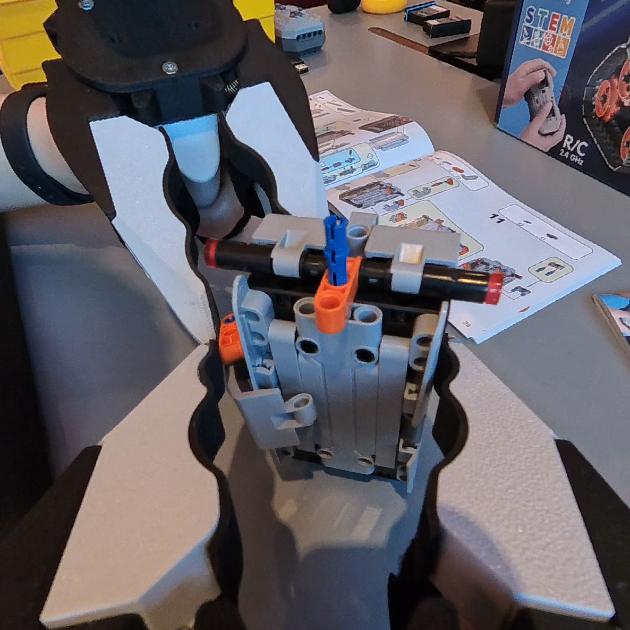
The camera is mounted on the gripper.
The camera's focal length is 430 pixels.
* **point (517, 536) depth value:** 6.4 cm.
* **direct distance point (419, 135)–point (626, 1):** 15.2 cm.
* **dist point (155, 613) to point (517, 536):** 5.8 cm.
